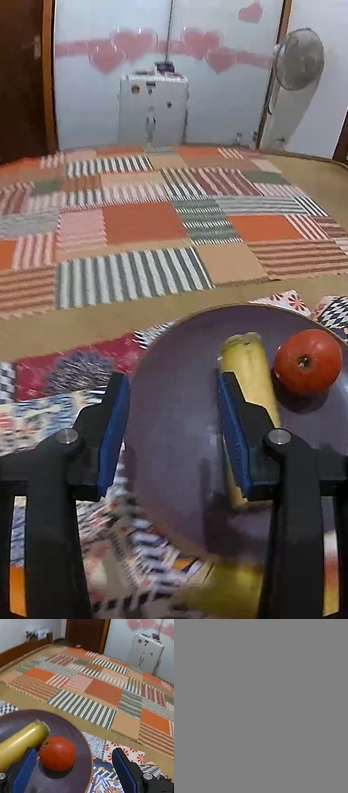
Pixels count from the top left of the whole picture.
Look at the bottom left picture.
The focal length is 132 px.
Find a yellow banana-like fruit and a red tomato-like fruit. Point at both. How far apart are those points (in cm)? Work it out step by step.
Yellow banana-like fruit: pixel (13, 744), depth ≈ 16.6 cm
Red tomato-like fruit: pixel (58, 753), depth ≈ 15.8 cm
Gap in the image plane ≈ 6.5 cm
Depth gap = 16.6 − 15.8 = 0.8 cm
Distance = √(gap in the image plane² + depth gap²) = √(6.5² + 0.8²) = 6.5 cm
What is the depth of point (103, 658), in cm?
100.1
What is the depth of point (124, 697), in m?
0.66
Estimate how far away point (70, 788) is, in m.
0.16
